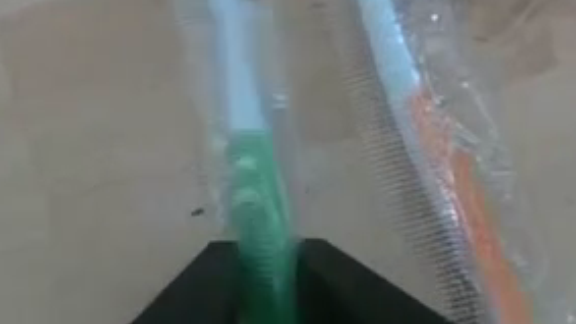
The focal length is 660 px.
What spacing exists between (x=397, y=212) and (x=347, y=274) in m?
0.032

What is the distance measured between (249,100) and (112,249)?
0.037 m

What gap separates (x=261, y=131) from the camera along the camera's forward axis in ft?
0.398

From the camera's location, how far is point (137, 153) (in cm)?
11.8

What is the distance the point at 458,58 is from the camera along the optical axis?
0.130 m

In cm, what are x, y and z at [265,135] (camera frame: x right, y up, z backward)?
(-0.4, 0.5, -12.1)

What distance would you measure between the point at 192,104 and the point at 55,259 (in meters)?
0.037

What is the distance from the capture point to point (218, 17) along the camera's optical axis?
12.5cm

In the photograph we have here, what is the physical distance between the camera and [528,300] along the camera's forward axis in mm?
122

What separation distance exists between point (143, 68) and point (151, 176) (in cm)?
2.1

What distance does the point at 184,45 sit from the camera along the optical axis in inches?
4.85

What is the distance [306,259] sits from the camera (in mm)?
99

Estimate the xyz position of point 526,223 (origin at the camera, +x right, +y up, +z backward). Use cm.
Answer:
(4.2, -1.1, -12.5)

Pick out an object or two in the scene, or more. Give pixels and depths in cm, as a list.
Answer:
- green toothbrush (226, 74): 12.3 cm

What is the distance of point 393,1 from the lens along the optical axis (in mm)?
131
